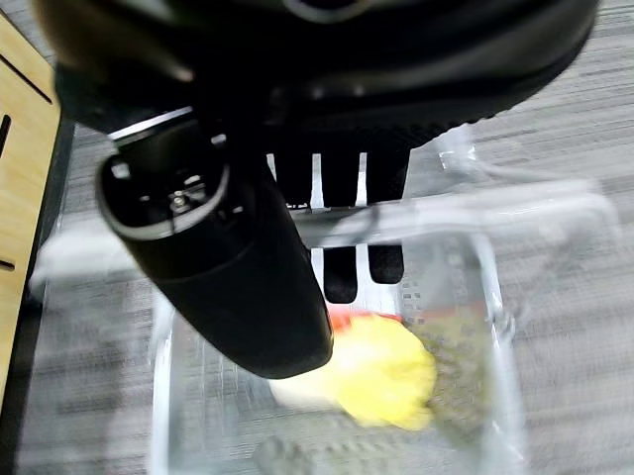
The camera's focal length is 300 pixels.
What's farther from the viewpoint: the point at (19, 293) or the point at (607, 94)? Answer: the point at (607, 94)
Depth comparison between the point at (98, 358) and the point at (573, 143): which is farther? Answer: the point at (573, 143)
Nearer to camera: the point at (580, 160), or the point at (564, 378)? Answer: the point at (564, 378)
